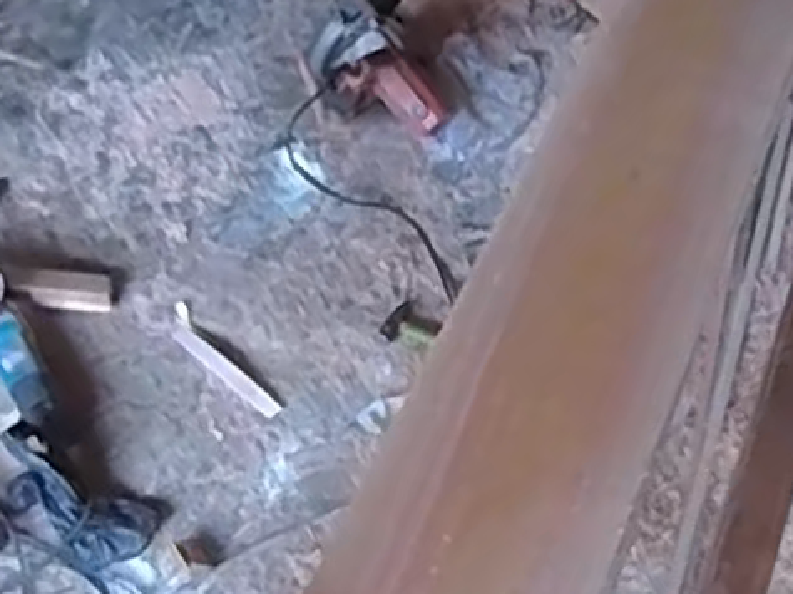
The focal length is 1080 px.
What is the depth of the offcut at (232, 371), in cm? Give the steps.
Edges: (173, 323), (277, 418)
Real size ≈ 20.6 cm
Apparent size = sqrt((277 - 173)^2 + (418 - 323)^2) = 141 px
Distance = focal length * real size / apparent size = 1080 * 20.6 / 141 = 157.8 cm
